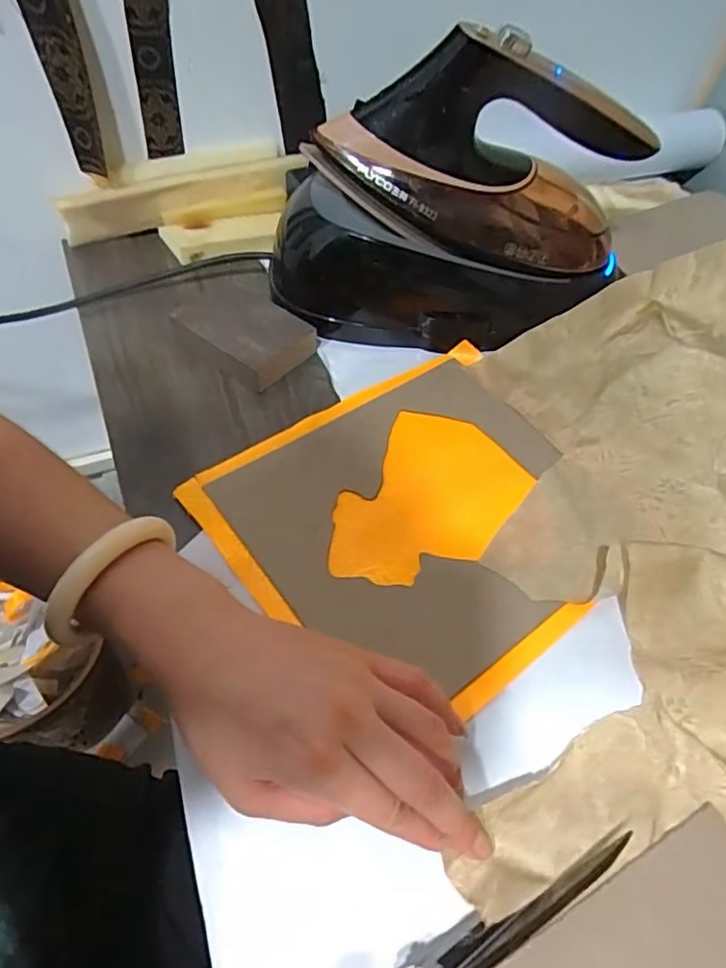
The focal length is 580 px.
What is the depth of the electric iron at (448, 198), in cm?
44.6
